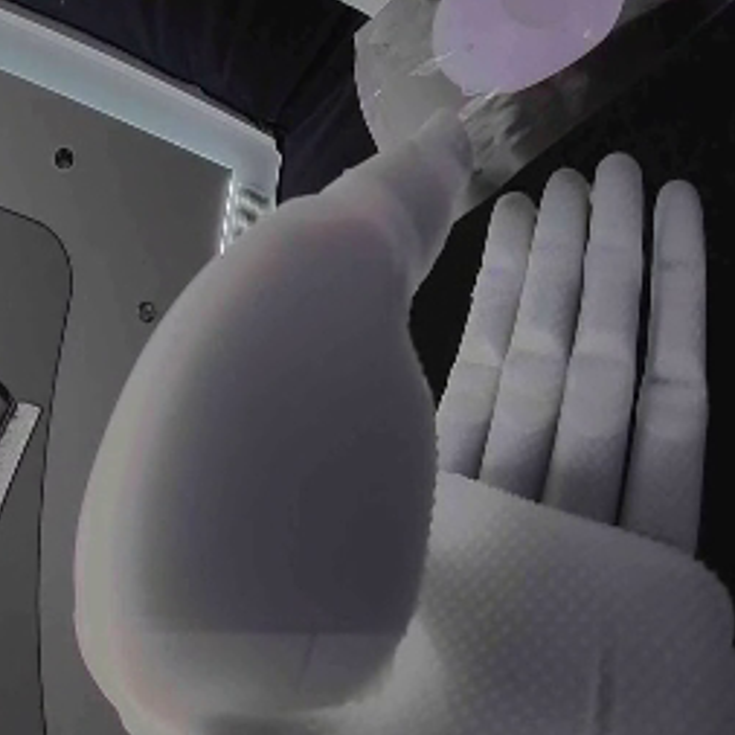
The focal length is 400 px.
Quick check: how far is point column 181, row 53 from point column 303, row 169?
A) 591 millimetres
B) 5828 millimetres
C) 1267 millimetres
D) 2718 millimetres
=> A
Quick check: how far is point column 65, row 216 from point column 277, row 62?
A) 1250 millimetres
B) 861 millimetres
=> B
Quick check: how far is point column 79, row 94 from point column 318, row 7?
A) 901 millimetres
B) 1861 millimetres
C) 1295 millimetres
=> A
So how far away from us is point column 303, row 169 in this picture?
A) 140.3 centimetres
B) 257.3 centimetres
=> A
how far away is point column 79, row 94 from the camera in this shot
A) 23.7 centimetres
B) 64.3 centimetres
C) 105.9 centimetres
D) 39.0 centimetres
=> C
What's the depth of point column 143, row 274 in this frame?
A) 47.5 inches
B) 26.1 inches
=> A
